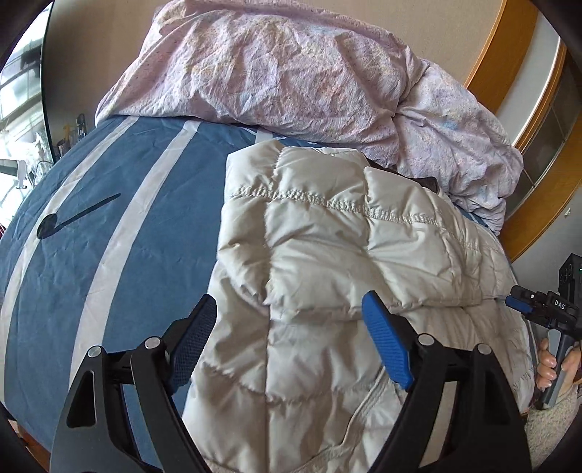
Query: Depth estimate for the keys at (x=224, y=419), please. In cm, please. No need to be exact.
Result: I can't see the keys here.
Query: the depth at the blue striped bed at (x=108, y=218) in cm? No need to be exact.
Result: 18 cm
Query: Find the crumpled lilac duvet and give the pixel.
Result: (x=291, y=72)
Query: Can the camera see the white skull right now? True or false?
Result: False
